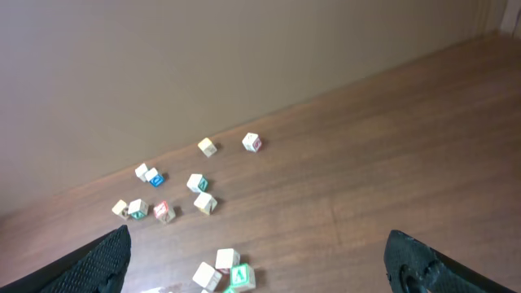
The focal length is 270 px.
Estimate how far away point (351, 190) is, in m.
0.462
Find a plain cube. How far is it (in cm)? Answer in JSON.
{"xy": [252, 142], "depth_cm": 59.8}
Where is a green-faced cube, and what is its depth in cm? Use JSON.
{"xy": [242, 273], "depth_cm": 40.5}
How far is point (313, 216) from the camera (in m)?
0.455
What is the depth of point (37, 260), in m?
0.651
